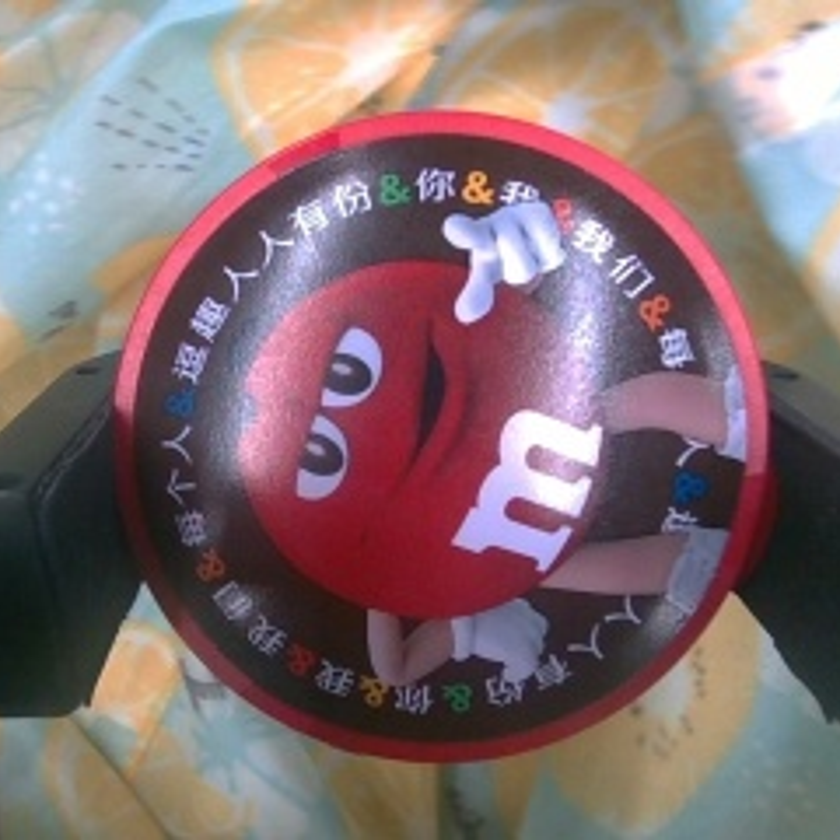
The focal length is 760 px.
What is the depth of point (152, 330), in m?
0.082
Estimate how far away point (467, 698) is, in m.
0.084
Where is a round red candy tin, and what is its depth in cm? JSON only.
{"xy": [442, 397], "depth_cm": 7.9}
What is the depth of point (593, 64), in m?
0.138
